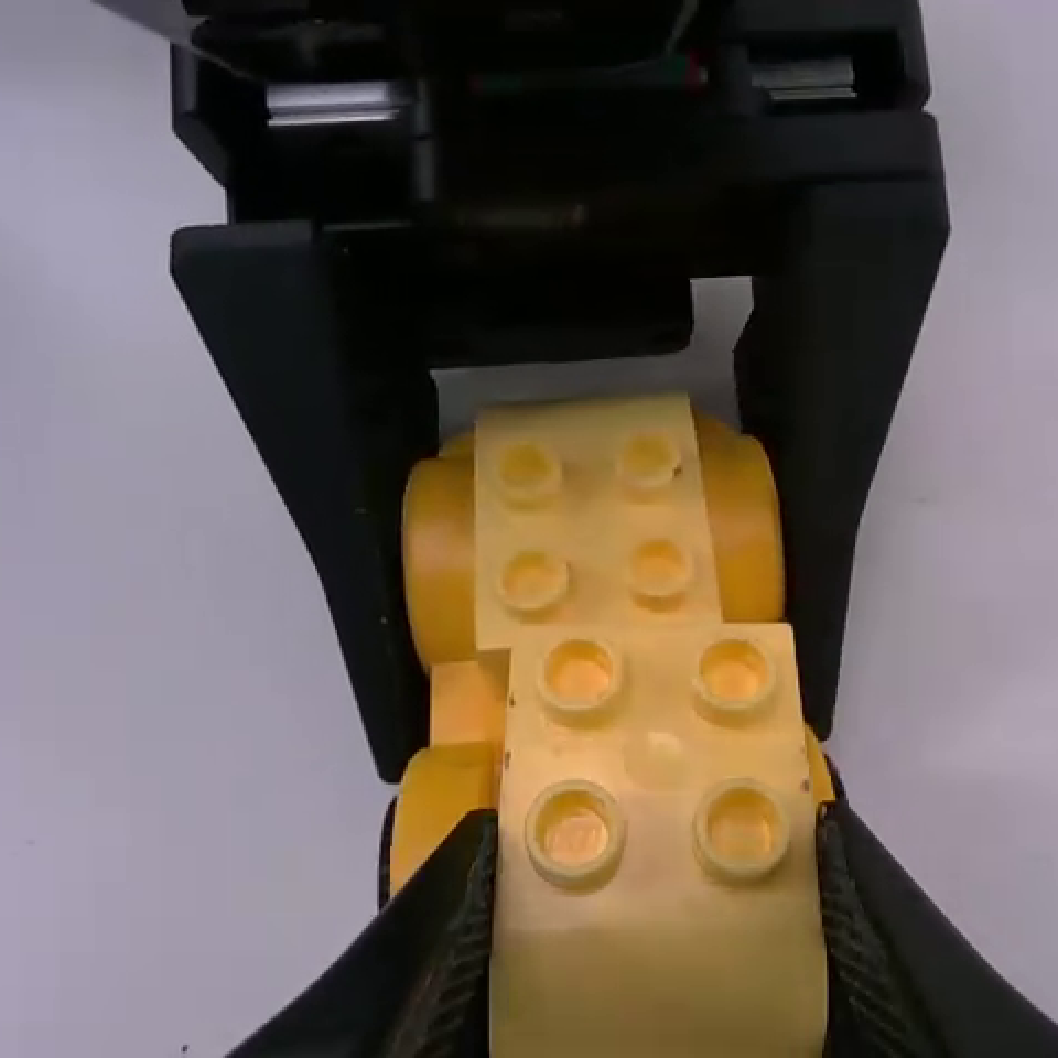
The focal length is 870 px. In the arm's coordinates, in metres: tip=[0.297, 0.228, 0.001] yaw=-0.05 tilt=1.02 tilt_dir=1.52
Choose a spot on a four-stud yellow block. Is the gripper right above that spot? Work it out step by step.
Four-stud yellow block: pixel (660, 862)
Spot straight below the gripper: (663, 856)
Offset right in the image ≈ -0.001 m
Offset up in the image ≈ -0.002 m
Image right, in the arm's axes = (cos(yaw), sin(yaw)) = (cos(-0.05), sin(-0.05)) = (0.999, -0.050)
Image up, in the arm's axes = (-sin(yaw), cos(yaw)) = (0.050, 0.999)
Move = offset right × image right + offset up × image up = -0.001 × (0.999, -0.050) + (-0.002) × (0.050, 0.999) = (-0.001, -0.002) m
New position = tip + move = (0.297, 0.228) + (-0.001, -0.002) = (0.296, 0.226) m
Length of the move = √((-0.001)² + (-0.002)²) = 0.002 m
Lined up (within 0.02 m)? 0.002 < 0.02, so yes
